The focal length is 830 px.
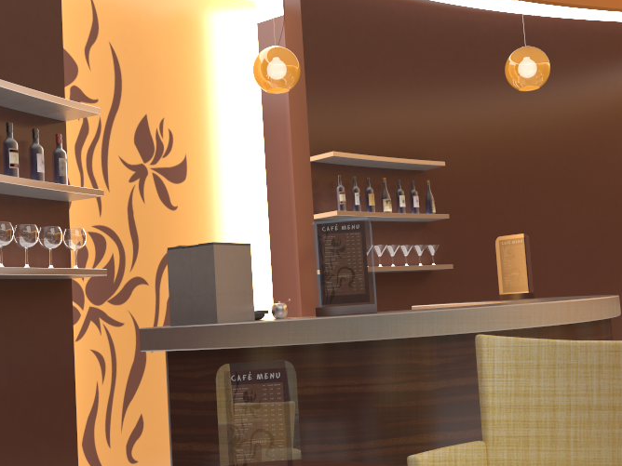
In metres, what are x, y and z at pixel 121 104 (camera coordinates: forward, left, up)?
(5.90, 1.35, 0.91)

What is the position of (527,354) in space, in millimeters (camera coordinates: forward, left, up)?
(2689, -709, -399)

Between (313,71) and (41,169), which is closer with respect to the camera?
(41,169)

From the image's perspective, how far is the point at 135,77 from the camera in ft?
19.8

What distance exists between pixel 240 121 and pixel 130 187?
52.8 inches

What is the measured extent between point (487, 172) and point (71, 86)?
12.4 ft

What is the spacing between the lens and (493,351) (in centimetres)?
272

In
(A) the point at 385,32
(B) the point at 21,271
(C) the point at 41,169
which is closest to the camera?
(B) the point at 21,271

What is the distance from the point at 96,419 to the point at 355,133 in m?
2.96

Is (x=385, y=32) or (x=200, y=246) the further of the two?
(x=385, y=32)

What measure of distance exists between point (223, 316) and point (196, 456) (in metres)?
0.58

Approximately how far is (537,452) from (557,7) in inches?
249

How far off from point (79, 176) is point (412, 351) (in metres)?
3.13

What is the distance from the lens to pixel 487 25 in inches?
302

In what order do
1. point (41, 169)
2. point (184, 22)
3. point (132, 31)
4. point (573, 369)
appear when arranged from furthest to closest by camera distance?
point (184, 22) → point (132, 31) → point (41, 169) → point (573, 369)

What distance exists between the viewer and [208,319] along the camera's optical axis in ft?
11.4

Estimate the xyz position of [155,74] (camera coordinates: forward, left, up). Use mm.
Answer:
(6189, 1156, 1181)

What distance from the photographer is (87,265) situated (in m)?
5.54

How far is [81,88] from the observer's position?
5.65 metres

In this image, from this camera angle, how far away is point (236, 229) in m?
6.70

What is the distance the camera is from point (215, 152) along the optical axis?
6601 mm

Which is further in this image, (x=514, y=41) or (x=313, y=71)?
(x=514, y=41)

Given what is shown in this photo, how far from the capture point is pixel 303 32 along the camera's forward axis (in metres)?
6.41
